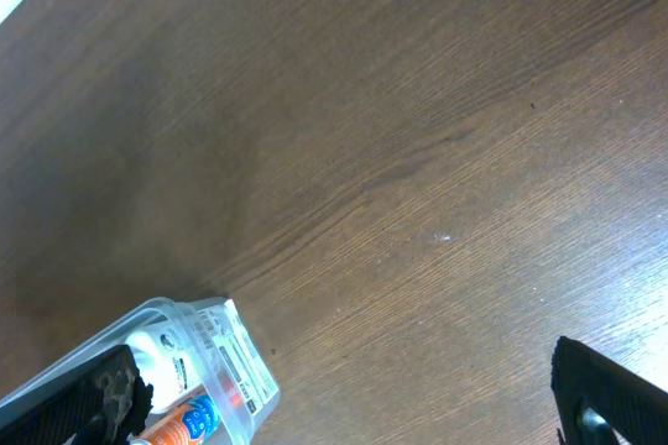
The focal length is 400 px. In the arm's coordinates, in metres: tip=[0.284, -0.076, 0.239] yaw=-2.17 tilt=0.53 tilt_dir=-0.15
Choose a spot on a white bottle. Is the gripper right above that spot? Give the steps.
White bottle: at (163, 360)
Spot straight below the gripper: (406, 276)
Offset right in the image ~ -0.166 m
Offset up in the image ~ -0.057 m
Image right, in the arm's axes = (cos(yaw), sin(yaw)) = (cos(-2.17), sin(-2.17)) = (-0.564, -0.826)
Image up, in the arm's axes = (-sin(yaw), cos(yaw)) = (0.826, -0.564)
Move = offset right * image right + offset up * image up = -0.166 * (-0.564, -0.826) + (-0.057) * (0.826, -0.564) = (0.047, 0.169) m
Goal = tip + move = (0.284, -0.076) + (0.047, 0.169) = (0.331, 0.093) m
Length of the move = sqrt(0.047**2 + 0.169**2) = 0.175 m
Lined up (within 0.02 m)? 0.175 >= 0.02, so no
